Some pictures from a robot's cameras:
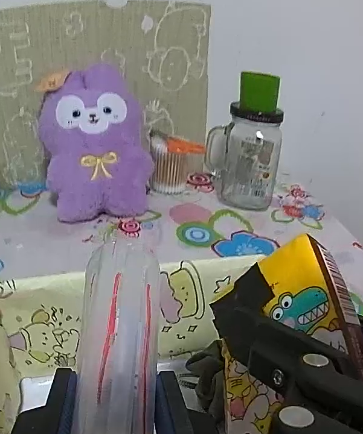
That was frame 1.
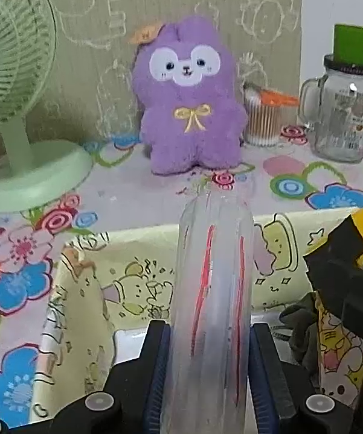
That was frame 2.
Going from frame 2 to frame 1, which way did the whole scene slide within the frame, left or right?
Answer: left
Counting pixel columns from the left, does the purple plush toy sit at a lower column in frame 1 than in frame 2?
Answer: yes
